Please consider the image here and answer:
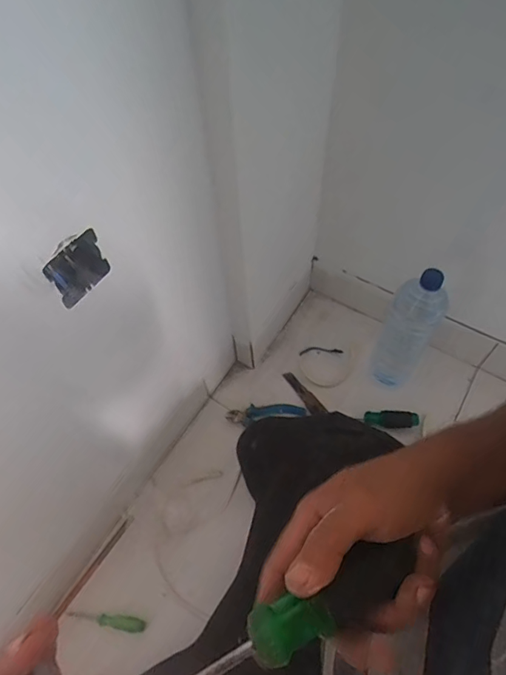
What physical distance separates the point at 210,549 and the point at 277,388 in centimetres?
33.4

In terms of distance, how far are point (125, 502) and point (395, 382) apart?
0.568 metres

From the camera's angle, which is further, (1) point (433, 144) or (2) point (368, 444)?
(2) point (368, 444)

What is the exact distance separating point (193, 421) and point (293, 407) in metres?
0.206

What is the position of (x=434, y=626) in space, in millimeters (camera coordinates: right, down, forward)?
(121, 192, 301)

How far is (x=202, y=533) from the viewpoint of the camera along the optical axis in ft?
2.609

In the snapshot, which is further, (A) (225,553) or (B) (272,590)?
(A) (225,553)

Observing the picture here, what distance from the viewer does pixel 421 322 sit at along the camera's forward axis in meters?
0.804

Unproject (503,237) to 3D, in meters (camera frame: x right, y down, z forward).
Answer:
(0.395, -0.158, 0.716)

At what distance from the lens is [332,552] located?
251mm

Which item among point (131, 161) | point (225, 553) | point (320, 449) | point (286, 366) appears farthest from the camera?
point (286, 366)

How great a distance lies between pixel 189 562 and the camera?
2.538 feet

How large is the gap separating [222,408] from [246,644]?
69.5 centimetres

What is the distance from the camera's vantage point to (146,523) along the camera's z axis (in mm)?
798

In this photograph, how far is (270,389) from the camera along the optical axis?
954 mm

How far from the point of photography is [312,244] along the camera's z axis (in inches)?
37.28

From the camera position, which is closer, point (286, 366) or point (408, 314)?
point (408, 314)

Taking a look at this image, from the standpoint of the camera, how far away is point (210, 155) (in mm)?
545

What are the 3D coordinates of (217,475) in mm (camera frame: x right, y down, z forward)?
(-66, 256, 841)

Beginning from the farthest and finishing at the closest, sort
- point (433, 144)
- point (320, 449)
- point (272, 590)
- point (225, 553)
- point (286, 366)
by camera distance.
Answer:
1. point (286, 366)
2. point (225, 553)
3. point (320, 449)
4. point (433, 144)
5. point (272, 590)

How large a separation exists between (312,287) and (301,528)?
0.810 meters

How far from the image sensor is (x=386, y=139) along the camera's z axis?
0.560 m

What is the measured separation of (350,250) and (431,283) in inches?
10.01
